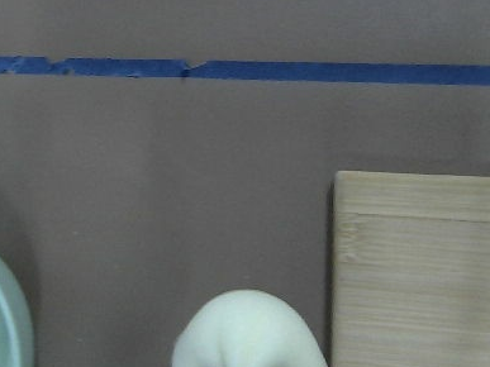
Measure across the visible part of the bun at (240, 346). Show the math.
Real size ≈ 5.0 cm
Opposite edges: (175, 346), (318, 346)
Apparent size = 318 − 175 = 143 px
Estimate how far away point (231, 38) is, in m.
0.311
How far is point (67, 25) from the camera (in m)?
0.329
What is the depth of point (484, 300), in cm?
26.2
